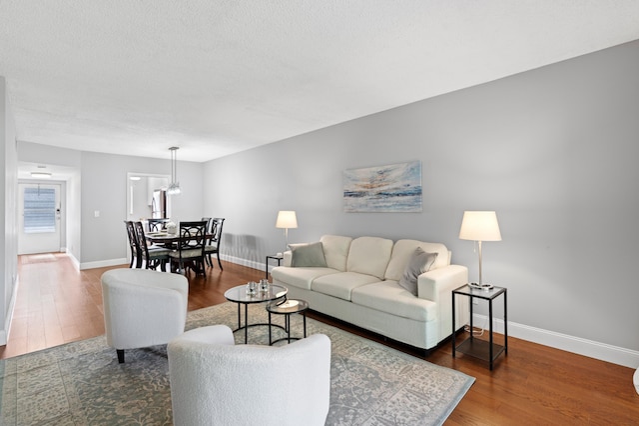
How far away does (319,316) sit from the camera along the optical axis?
354 centimetres

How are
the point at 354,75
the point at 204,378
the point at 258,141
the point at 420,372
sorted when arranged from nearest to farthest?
the point at 204,378 → the point at 420,372 → the point at 354,75 → the point at 258,141

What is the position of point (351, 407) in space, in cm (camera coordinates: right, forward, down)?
(21, 192, 123)

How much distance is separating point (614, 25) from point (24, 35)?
424 cm

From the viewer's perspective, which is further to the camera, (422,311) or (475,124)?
(475,124)

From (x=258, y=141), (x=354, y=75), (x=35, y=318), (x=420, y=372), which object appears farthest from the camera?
(x=258, y=141)

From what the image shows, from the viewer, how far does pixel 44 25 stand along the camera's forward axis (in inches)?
81.7

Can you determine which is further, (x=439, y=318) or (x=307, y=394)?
(x=439, y=318)

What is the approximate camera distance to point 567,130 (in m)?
2.64

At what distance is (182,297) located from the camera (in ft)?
8.43

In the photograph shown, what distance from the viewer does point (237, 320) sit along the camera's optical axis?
134 inches

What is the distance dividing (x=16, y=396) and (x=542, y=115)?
184 inches

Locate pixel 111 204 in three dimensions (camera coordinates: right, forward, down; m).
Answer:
(-4.61, 6.69, -0.19)

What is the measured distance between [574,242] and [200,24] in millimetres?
3449

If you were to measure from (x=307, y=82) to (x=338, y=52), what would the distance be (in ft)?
2.16

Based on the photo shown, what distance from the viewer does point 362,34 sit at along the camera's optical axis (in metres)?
2.22

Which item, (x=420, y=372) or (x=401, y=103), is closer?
(x=420, y=372)

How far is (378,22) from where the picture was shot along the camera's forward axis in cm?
209

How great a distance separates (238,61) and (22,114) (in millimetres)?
3447

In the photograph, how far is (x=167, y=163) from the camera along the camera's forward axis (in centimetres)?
746

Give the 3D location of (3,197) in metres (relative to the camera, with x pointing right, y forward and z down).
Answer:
(-3.09, 2.96, -0.15)

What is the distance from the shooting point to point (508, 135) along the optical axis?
295cm

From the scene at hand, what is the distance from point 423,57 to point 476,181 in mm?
1370
